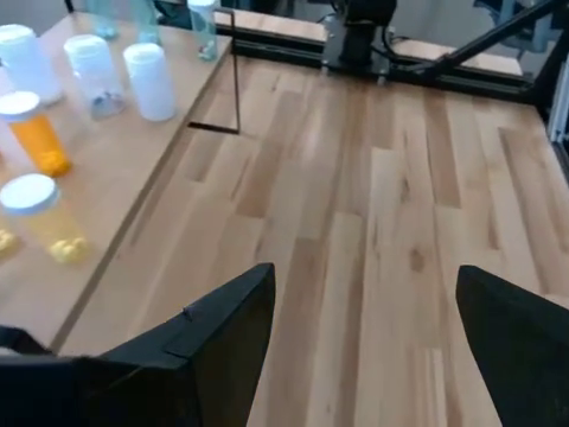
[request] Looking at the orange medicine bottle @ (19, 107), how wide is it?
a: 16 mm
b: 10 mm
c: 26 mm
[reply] c
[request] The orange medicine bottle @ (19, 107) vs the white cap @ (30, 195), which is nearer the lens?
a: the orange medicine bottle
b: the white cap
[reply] b
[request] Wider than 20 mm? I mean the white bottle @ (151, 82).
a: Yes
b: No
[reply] a
